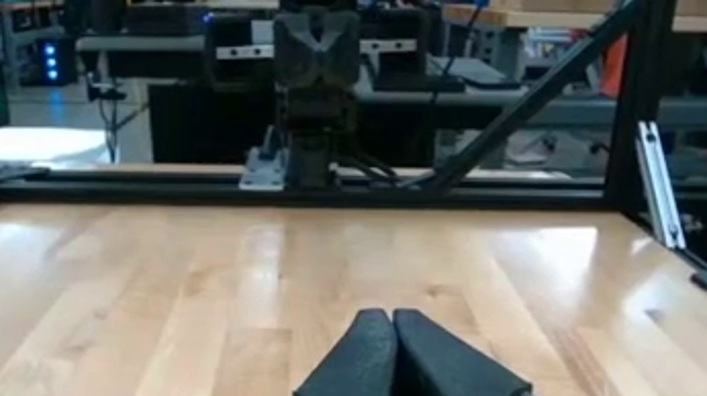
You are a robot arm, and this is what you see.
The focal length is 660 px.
Of point 95,331 and point 186,168, which is a longer way from the camera? point 186,168
Of point 515,109 and point 703,272, which is a longer way from the camera? point 515,109
Work out how far point 174,225 is from the camera's viewpoint. [cm] 70.2
Estimate depth: point 133,205. [cm] 76.7
What is the true 3D distance from point 133,205 to point 95,331? [cm] 30.6
Give me the depth of point 661,70. [cm] 71.2
